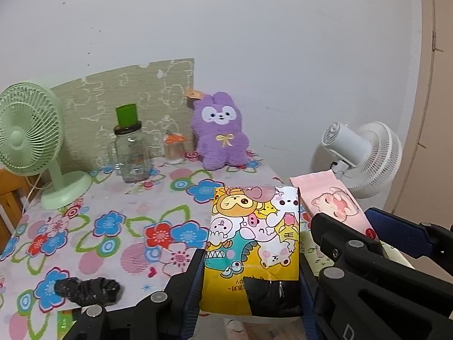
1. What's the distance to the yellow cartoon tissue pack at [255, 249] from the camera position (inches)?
The depth is 4.1 inches.
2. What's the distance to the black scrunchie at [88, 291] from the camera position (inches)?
It's 8.7 inches away.
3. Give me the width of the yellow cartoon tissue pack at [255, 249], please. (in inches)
1.7 inches, roughly.
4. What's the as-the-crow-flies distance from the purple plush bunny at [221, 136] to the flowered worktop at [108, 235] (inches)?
Just about 13.5 inches.
